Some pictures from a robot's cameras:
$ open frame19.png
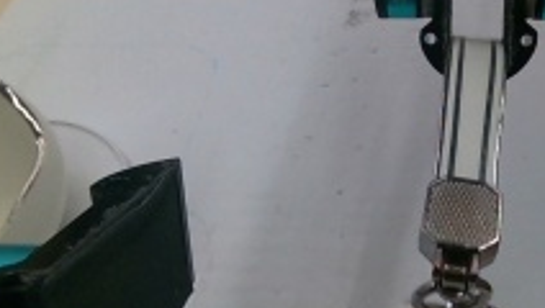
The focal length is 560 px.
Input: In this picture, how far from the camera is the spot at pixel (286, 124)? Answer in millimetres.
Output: 353
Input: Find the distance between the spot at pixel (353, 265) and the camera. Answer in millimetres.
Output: 287
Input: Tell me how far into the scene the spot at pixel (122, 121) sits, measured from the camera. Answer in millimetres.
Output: 389
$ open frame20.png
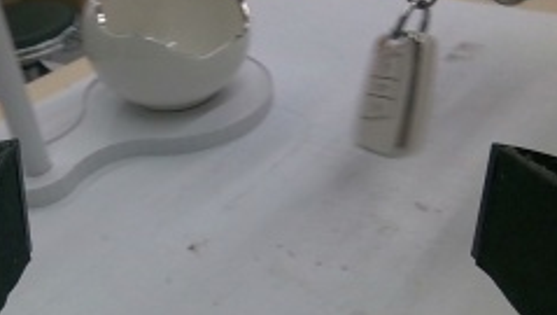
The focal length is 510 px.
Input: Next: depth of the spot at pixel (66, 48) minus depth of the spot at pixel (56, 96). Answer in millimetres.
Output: 694
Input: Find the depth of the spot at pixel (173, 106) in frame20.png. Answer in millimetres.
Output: 393
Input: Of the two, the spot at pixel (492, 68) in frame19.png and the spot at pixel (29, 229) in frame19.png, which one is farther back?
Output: spot at pixel (29, 229) in frame19.png
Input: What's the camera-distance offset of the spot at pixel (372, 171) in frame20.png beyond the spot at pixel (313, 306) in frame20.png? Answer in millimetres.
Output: 95
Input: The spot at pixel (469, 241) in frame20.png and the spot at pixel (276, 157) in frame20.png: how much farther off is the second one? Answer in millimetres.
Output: 65
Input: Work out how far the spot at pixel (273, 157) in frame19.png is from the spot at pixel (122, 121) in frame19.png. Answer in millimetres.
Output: 111
